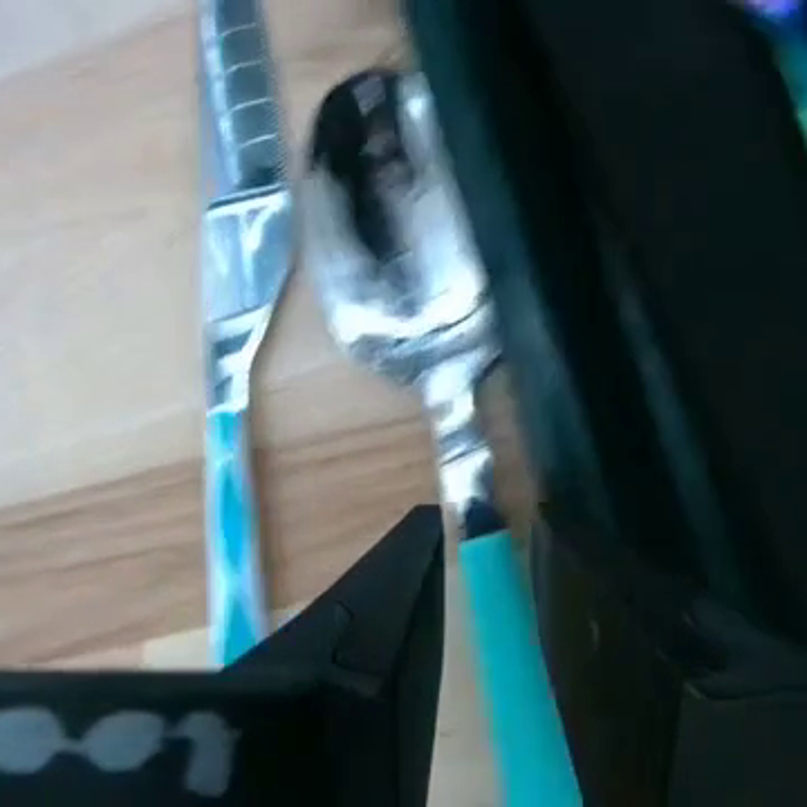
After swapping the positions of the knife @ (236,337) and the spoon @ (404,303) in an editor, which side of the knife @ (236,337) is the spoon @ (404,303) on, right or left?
Left.
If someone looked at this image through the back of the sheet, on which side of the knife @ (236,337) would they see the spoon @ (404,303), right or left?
Left.
